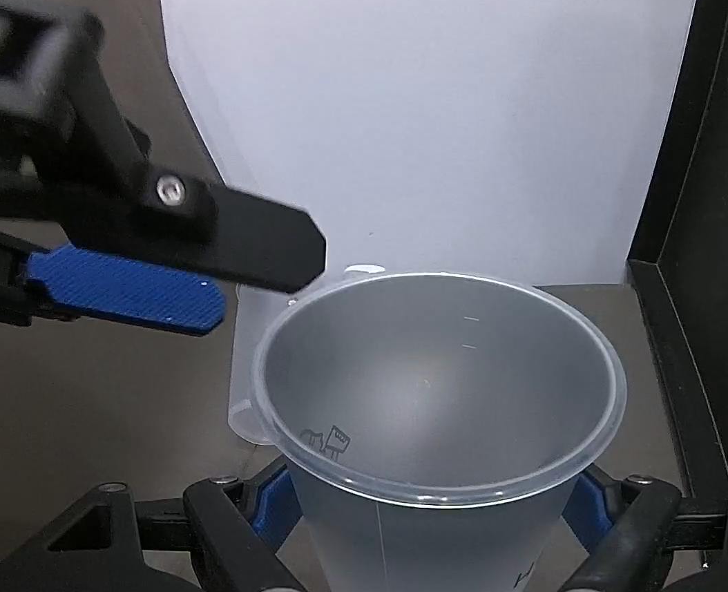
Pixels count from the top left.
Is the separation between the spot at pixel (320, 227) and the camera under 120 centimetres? yes
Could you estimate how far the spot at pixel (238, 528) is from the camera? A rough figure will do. 8 centimetres
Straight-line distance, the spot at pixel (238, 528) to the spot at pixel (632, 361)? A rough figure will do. 43 centimetres
